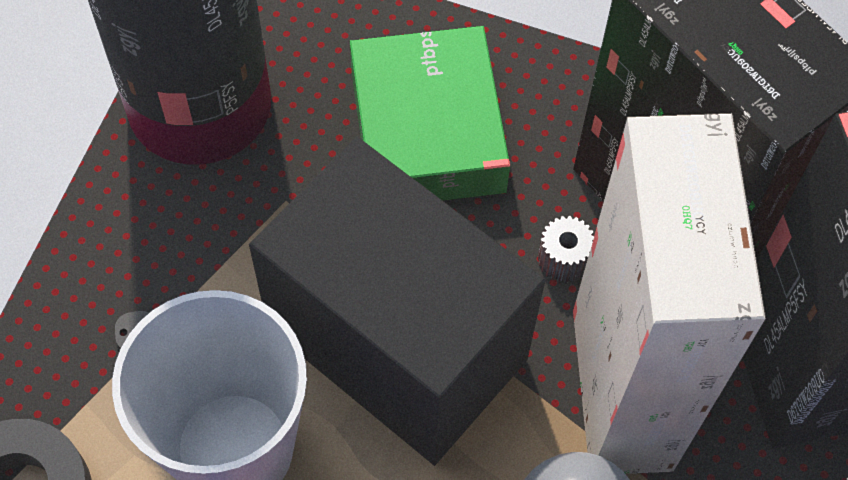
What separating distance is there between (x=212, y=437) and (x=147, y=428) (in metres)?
0.061

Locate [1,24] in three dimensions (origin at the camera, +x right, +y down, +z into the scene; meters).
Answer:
(-0.483, -0.246, 1.658)

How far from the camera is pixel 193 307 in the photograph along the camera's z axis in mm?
615

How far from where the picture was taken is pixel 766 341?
0.665 meters

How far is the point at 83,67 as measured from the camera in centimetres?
163.5

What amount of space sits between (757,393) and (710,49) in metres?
0.188

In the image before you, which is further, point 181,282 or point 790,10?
point 181,282

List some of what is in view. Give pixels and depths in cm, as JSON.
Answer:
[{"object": "box", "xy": [433, 109], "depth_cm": 72.7}]

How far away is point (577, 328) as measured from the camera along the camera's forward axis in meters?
0.700

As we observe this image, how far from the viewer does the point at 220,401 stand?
688 mm

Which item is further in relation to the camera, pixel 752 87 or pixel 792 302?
pixel 792 302

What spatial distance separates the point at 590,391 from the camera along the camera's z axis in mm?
665

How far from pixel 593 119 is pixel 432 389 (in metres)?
0.174

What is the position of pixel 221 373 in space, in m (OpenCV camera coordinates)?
(-0.093, 0.062, 0.669)

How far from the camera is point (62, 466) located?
658 mm

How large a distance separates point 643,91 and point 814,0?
1.133 meters

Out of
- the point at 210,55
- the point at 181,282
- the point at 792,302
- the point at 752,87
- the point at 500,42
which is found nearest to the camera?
the point at 752,87

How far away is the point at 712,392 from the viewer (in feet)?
1.897
